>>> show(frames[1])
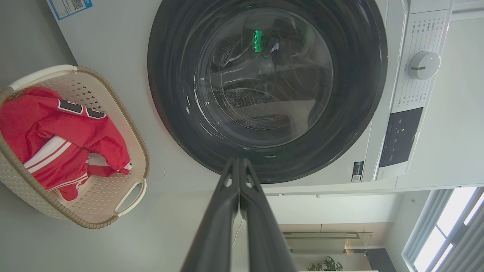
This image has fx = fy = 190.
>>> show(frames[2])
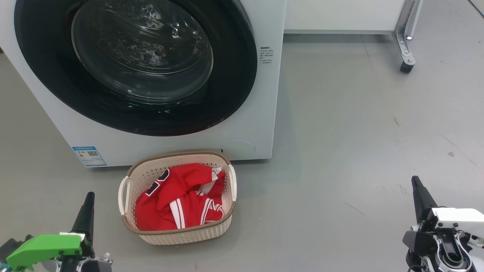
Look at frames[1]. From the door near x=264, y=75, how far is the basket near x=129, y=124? Roughly 0.326 metres in a straight line.
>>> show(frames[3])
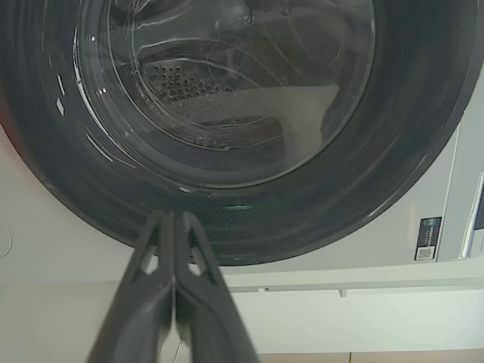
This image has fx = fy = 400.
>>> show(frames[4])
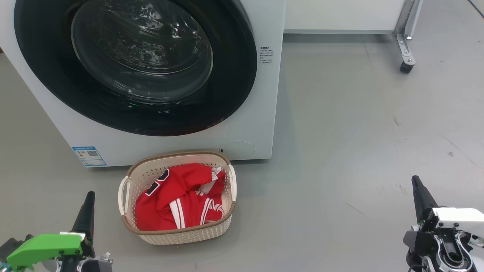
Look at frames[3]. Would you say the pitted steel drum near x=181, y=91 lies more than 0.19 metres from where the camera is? Yep.
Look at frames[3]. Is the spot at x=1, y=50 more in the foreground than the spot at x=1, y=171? Yep.
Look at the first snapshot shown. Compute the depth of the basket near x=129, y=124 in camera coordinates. Depth: 0.408 metres.
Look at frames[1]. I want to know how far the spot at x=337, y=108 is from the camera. Its depth is about 0.367 metres.
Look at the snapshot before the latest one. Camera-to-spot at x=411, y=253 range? Maybe 0.512 metres.
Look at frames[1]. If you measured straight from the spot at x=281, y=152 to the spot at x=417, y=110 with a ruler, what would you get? Estimated: 0.303 metres.
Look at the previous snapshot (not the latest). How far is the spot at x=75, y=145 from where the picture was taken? I'd estimate 0.400 metres.
